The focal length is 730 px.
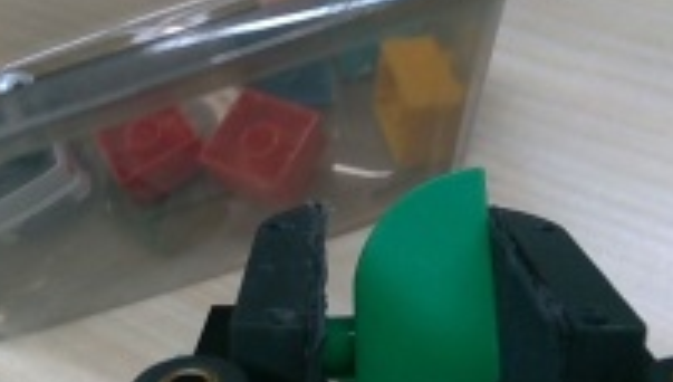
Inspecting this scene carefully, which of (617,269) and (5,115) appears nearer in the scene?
(5,115)

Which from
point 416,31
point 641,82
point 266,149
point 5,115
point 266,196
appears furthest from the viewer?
point 641,82

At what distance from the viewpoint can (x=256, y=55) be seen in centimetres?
13.7

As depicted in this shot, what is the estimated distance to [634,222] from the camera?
24.6 centimetres

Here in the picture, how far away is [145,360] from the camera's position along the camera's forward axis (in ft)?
0.806

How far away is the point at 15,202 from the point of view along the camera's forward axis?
0.569 feet

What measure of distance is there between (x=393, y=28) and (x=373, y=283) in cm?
6.6

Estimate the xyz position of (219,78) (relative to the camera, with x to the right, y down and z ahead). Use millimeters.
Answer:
(-22, -21, 139)

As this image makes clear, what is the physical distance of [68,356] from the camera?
9.85 inches

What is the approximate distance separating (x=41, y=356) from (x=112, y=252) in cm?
6.7

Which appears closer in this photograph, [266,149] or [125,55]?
[125,55]

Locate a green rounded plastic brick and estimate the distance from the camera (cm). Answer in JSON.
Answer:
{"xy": [433, 363], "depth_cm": 8.8}

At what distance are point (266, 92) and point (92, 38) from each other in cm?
18.2

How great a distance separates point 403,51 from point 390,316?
8.9 cm

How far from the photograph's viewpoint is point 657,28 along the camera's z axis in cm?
28.3

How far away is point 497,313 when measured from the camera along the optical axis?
0.091 m

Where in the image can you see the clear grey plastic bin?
(142, 135)

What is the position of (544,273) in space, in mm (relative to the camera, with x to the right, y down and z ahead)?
(23, 9, 81)

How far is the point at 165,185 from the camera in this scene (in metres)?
0.186
